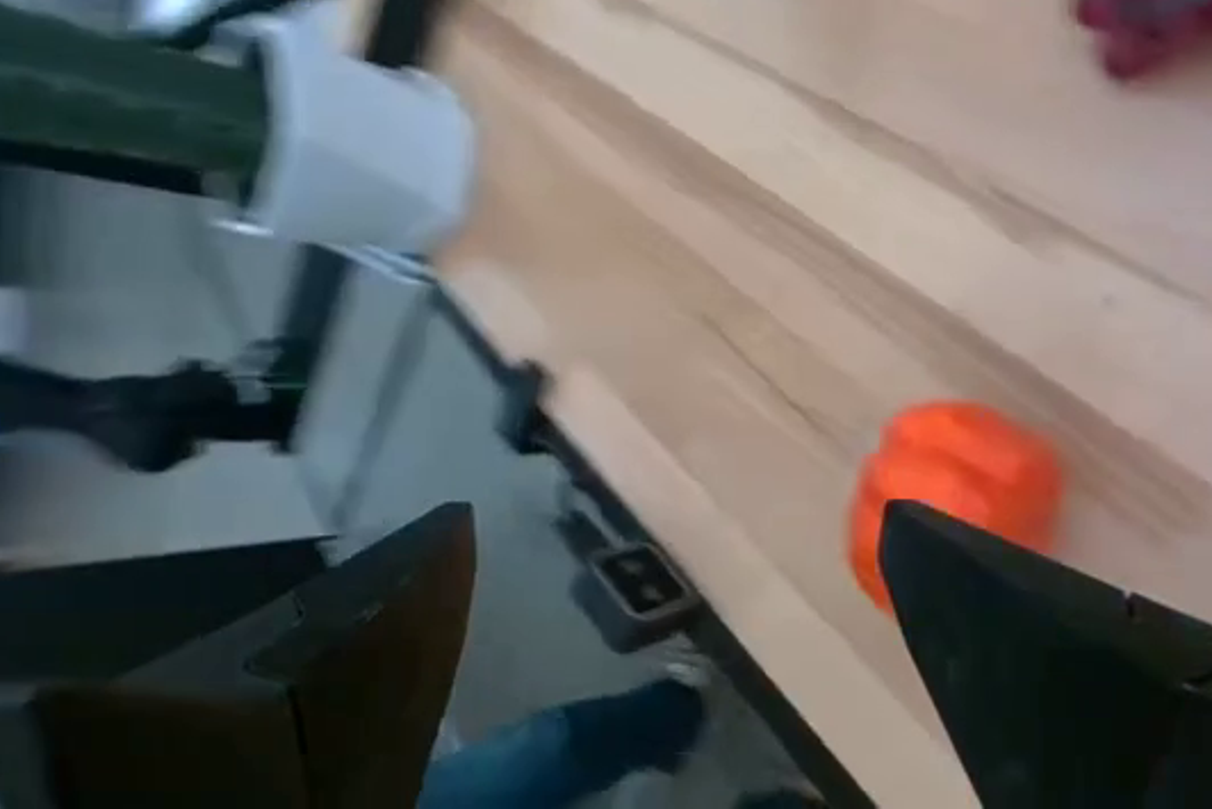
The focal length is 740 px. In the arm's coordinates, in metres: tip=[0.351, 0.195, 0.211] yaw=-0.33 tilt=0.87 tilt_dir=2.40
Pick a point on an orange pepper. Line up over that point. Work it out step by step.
Orange pepper: pixel (957, 459)
Going straight down, the gripper lands at: (1051, 444)
Gap right in the picture ≈ -0.020 m
Gap up in the picture ≈ -0.005 m
Picture right, in the arm's axes = (cos(yaw), sin(yaw)) = (cos(-0.33), sin(-0.33)) = (0.946, -0.324)
Picture up, in the arm's axes = (-sin(yaw), cos(yaw)) = (0.324, 0.946)
Move = gap right · picture right + gap up · picture up = -0.020 · (0.946, -0.324) + (-0.005) · (0.324, 0.946) = (-0.021, 0.002) m
Target = tip + move = (0.351, 0.195) + (-0.021, 0.002) = (0.330, 0.197) m
Length of the move = √((-0.021)² + 0.002²) = 0.021 m
Lined up already (within 0.02 m)? 0.021 ≥ 0.02, so no
